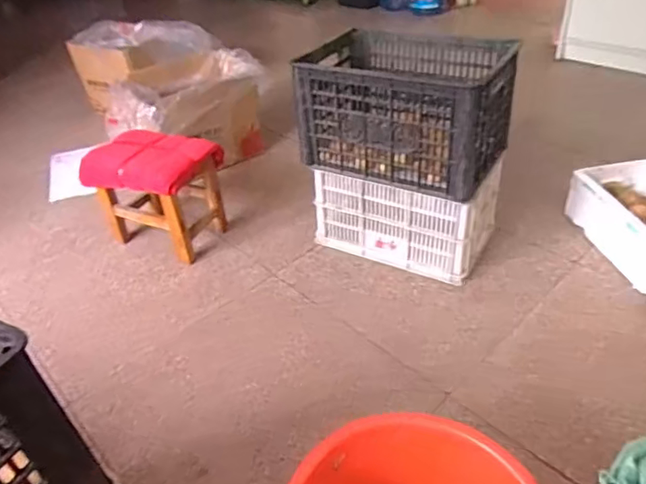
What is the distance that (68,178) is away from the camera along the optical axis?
2.040m

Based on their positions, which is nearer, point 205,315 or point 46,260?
point 205,315

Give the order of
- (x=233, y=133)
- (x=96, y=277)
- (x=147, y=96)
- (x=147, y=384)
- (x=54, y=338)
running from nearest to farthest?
(x=147, y=384) → (x=54, y=338) → (x=96, y=277) → (x=147, y=96) → (x=233, y=133)

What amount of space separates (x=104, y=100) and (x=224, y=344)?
161.2cm

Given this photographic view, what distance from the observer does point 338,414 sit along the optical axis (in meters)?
1.109

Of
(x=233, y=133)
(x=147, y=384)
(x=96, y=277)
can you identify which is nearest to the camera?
(x=147, y=384)

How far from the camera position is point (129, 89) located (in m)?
1.772

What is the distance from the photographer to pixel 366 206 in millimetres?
1460

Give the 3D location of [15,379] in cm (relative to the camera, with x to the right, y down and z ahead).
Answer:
(-30.6, 13.7, 51.7)

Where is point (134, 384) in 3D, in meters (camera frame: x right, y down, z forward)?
(-0.443, 0.335, 1.222)

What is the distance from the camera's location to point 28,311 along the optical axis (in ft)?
4.769

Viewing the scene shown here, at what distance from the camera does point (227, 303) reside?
4.645ft

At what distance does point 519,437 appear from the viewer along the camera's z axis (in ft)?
3.440

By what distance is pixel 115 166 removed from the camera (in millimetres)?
1555

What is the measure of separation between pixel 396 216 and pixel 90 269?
3.033ft

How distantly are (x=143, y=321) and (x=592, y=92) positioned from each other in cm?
224.9

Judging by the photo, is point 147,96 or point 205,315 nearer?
point 205,315

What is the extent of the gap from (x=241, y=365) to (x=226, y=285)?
0.318m

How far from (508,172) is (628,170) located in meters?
0.486

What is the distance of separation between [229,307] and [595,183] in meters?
1.121

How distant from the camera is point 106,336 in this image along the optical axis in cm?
137.3

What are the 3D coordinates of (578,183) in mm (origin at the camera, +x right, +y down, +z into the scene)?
(785, -181, 1599)

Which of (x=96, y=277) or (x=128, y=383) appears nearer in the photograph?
(x=128, y=383)
